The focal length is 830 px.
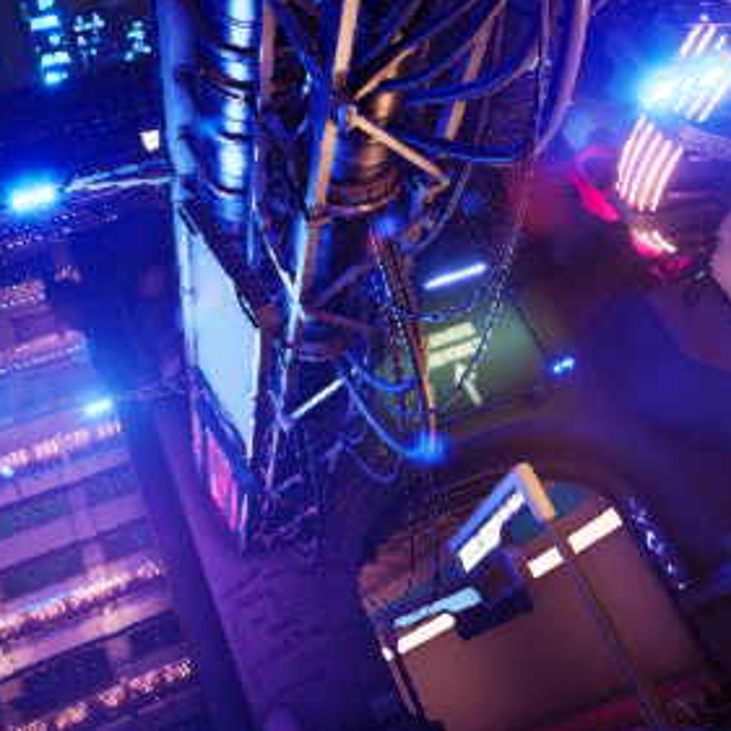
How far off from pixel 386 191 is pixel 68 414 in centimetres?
3717

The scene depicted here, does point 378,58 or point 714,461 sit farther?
point 714,461

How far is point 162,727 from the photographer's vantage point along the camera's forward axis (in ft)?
128

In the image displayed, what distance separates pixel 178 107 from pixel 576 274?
25.5 m

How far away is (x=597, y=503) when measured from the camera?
3962 centimetres

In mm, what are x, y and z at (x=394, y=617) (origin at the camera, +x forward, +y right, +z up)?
(27514, 787, -7750)

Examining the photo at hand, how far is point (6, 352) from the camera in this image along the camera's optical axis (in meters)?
52.2

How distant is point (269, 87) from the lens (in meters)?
12.2

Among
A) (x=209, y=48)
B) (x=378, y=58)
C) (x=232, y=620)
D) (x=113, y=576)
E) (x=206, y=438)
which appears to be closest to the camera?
(x=378, y=58)

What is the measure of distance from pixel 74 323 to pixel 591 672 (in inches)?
1196

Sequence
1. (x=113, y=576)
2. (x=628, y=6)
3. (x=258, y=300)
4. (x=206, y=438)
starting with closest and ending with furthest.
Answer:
(x=628, y=6)
(x=258, y=300)
(x=206, y=438)
(x=113, y=576)

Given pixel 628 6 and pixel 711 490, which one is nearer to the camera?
pixel 628 6

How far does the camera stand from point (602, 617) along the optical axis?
1446 cm

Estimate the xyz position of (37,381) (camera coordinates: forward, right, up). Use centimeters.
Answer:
(5315, -2140, -84)

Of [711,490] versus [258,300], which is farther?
[711,490]

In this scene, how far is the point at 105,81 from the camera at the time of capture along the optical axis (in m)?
53.5

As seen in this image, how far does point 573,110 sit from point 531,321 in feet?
147

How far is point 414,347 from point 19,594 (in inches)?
1374

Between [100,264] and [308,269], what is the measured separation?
25.6 m

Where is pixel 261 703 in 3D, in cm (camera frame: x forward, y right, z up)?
(2783, -343, -1056)

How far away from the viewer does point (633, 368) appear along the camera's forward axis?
33.1 metres

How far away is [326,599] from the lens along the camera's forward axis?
29.5m

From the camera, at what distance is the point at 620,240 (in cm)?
3801
